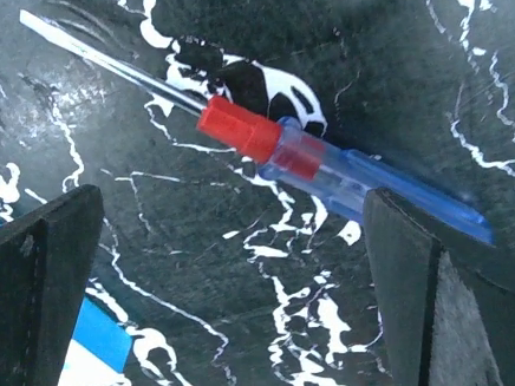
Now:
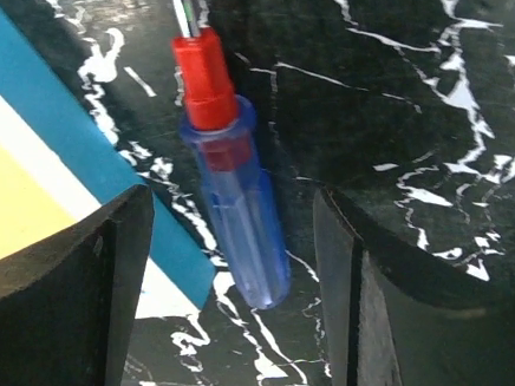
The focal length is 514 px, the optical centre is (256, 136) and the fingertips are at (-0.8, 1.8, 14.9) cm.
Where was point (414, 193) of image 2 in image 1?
[257, 250]
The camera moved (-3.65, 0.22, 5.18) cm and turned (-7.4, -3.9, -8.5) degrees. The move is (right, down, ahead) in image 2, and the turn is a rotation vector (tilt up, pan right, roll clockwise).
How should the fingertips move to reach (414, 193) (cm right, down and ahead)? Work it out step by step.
Same point in image 1: (257, 250)
Lens distortion: small
Corrected for the turn = (257, 250) rotated by (7.4, 3.9, 8.5) degrees = (280, 184)
Parallax in x = 280 - 414 = -134 px
Pixels from centre = 280 - 256 = 24 px
Depth = (focal length * move right - pixels from centre * move ahead) / parallax = (514 * (-3.65) - 24 * 5.18) / (-134) = (-1876.1 - 124.32) / (-134) = -2000.42 / (-134) = 14.9 cm
Right of the camera = (x - centre x) * depth / focal length = (414 - 256) * 14.9 / 514 = 4.6 cm
Down from the camera = (y - centre y) * depth / focal length = (193 - 136) * 14.9 / 514 = 1.7 cm
Offset = (right, down, depth) - fingertips = (4.6, 1.7, 14.9) - (-0.8, 1.8, 14.9) = (5.4, -0.1, 0.0) cm
Between the fingers? no
